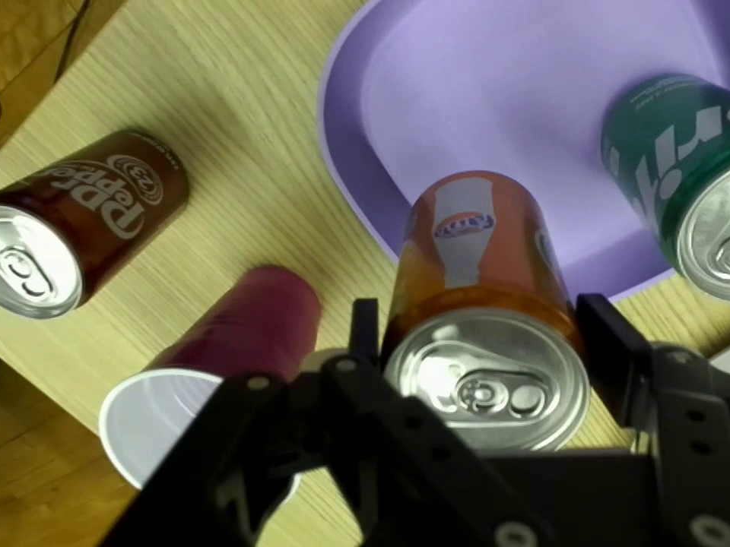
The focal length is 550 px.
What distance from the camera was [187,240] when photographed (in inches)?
13.21

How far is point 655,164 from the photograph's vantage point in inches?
7.70

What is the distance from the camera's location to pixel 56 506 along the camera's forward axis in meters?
1.75

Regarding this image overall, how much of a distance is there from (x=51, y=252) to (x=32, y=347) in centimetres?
21.7

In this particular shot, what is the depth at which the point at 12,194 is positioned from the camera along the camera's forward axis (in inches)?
8.73

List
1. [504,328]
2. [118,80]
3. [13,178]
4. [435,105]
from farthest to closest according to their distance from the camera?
[13,178], [118,80], [435,105], [504,328]

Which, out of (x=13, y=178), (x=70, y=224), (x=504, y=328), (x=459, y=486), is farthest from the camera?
(x=13, y=178)

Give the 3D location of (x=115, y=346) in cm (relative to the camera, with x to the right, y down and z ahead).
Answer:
(-17.2, 5.0, 38.8)

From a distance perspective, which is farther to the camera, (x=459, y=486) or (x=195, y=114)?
(x=195, y=114)

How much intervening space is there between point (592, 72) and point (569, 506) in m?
0.23

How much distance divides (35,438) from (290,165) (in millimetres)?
1668

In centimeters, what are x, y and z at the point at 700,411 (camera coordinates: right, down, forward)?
(5.7, 2.3, 9.3)

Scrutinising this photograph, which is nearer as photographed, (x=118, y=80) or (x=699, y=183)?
(x=699, y=183)

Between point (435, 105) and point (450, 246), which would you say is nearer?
point (450, 246)

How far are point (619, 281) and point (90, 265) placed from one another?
9.71 inches

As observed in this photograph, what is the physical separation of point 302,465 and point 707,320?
27.9 centimetres

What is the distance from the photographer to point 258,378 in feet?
0.39

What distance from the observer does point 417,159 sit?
0.29 m

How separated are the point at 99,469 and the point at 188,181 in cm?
160.0

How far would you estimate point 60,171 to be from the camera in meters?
0.24

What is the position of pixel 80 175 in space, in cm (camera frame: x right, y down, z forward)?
(-12.5, -4.3, 24.6)

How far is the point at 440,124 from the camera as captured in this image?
0.903 ft

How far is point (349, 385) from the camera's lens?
11.0cm
